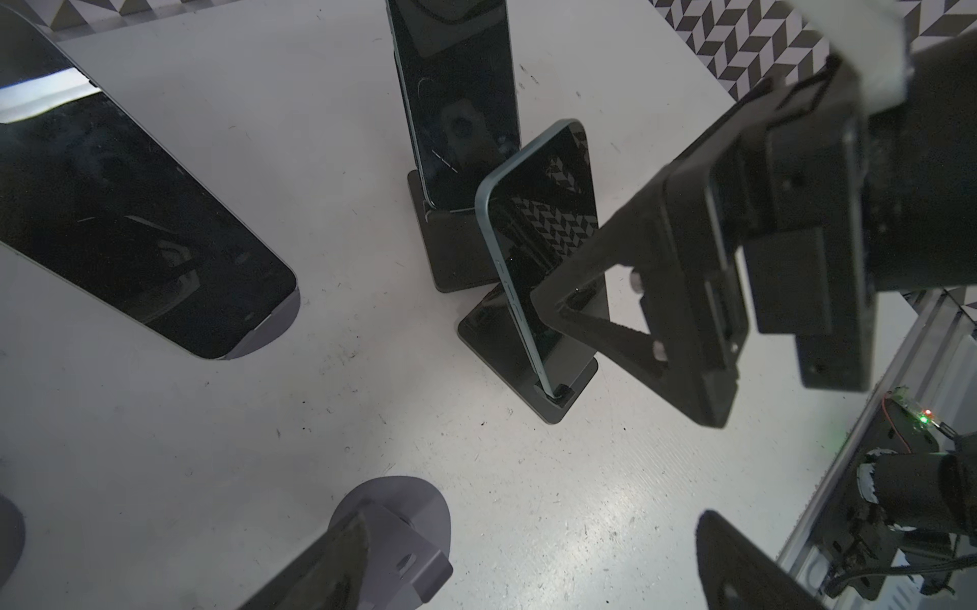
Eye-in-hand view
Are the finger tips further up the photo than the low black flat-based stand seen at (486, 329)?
No
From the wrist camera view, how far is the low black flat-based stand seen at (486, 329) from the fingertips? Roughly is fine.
207 mm
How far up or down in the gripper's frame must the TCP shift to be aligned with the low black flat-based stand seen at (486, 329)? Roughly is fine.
Down 47 mm
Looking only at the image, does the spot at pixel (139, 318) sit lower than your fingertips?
No
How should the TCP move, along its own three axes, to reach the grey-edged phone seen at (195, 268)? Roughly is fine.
Left 188 mm; up 27 mm; forward 129 mm
